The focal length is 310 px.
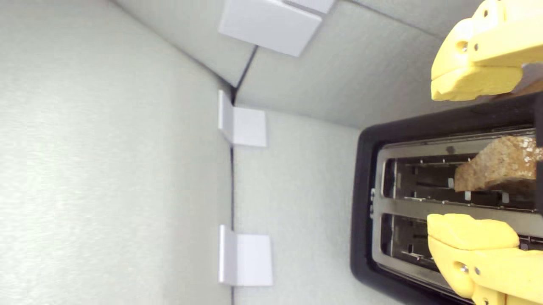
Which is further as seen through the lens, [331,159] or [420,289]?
[331,159]

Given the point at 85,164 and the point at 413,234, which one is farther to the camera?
the point at 413,234

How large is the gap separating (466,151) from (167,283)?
0.356m

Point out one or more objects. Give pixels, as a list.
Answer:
- bread (496, 162)

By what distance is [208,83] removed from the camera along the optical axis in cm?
53.2

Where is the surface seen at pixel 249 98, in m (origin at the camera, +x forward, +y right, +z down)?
(0.606, -0.027, -0.115)

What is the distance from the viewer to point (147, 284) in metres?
0.321

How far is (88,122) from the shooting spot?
32.2 cm

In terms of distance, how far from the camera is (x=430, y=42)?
481 millimetres

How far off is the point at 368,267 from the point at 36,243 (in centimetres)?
41.3

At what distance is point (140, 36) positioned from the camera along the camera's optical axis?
0.432 m

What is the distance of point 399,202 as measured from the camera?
0.437 meters

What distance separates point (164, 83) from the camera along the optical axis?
17.20 inches

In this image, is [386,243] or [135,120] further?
[386,243]

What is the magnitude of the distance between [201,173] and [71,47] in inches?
8.42

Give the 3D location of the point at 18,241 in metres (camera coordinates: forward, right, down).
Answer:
(0.240, -0.186, 0.063)

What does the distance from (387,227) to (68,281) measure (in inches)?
15.33

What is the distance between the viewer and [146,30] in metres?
0.448
